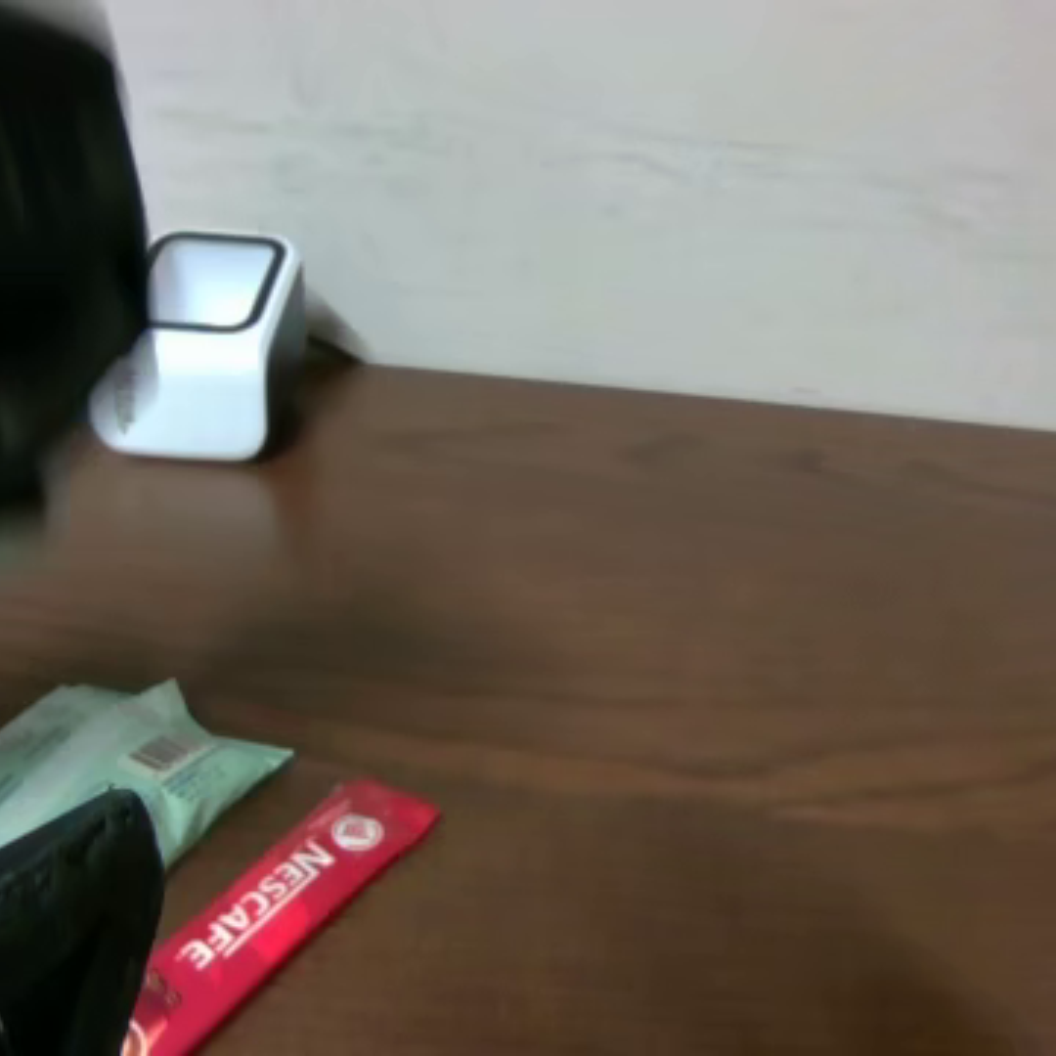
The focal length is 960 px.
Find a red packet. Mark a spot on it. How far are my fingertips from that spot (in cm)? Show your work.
Where the fingertips would meet: pixel (623, 873), depth ≈ 9.5 cm
Red packet: pixel (212, 963), depth ≈ 24.6 cm
Ahead = object depth − fingertip depth = 24.6 − 9.5 = 15.1 cm
Right of the fingertips ≈ -10.7 cm
Down from the fingertips ≈ 8.0 cm
Distance = √(ahead² + right² + down²) = √(15.1² + (-10.7)² + 8.0²) = 20.2 cm
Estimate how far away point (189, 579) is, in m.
0.402
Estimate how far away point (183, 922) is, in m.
0.267
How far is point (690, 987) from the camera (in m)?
0.265
